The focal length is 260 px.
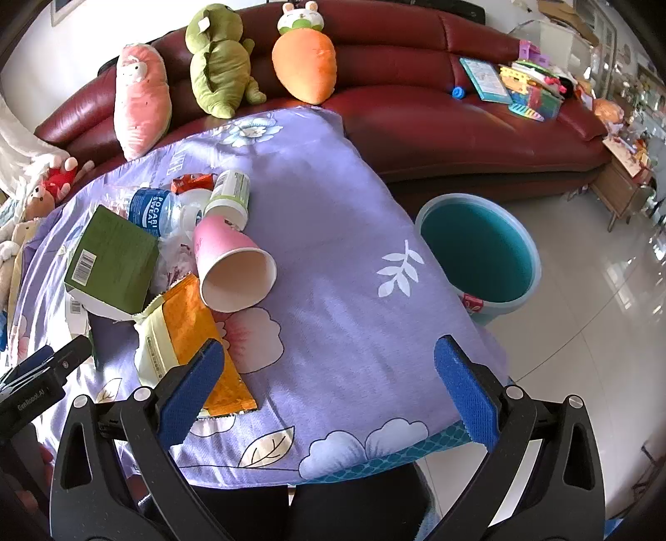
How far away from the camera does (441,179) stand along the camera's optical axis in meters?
0.694

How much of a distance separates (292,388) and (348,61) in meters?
1.121

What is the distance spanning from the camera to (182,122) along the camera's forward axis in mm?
782

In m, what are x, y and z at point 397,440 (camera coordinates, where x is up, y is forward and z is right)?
(-0.144, 0.175, 0.058)

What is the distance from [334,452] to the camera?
171 millimetres

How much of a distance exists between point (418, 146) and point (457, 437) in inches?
25.66

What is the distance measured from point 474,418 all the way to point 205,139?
650mm

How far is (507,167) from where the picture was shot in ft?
2.198

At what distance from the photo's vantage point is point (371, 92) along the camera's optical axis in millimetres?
792

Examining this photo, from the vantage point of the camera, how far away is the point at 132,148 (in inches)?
25.99

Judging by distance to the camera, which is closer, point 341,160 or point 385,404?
point 385,404

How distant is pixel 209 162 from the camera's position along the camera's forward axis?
421mm

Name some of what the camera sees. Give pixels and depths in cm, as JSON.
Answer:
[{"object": "orange packet", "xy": [195, 325], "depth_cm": 19.2}]

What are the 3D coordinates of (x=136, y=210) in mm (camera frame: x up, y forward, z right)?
(66, 226, -218)

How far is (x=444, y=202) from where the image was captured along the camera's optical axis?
16.36 inches

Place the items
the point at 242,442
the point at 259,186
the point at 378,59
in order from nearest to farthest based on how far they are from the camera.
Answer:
the point at 242,442 → the point at 259,186 → the point at 378,59

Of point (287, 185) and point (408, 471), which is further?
point (287, 185)

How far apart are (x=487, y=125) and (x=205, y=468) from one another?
104.0 centimetres
